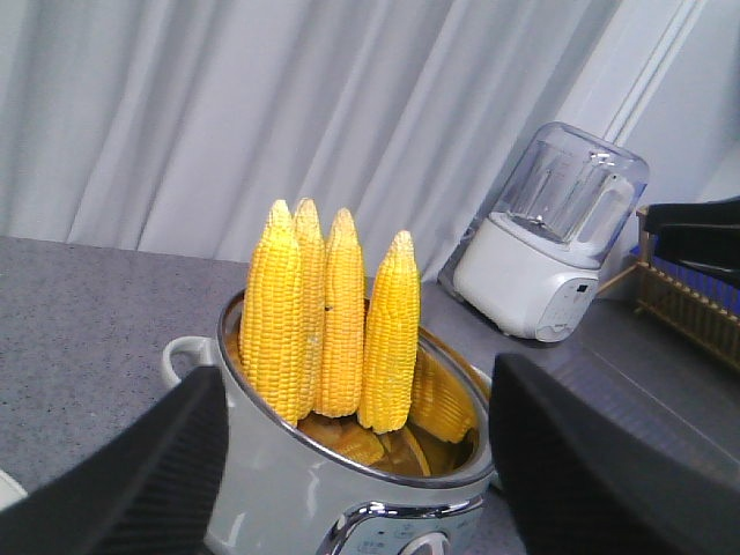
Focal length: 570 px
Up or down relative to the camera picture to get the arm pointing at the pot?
down
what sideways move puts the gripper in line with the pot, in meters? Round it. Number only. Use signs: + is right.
-0.04
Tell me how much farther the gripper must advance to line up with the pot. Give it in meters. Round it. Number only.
0.17
